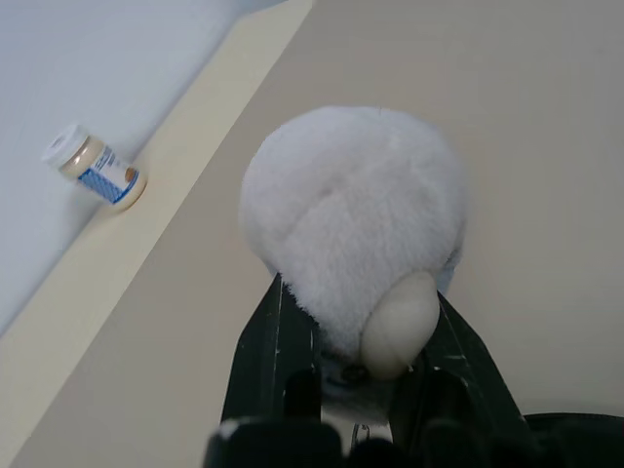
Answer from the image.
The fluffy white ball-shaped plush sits 6.6 centimetres from the camera.
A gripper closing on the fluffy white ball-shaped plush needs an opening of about 4.0 centimetres.
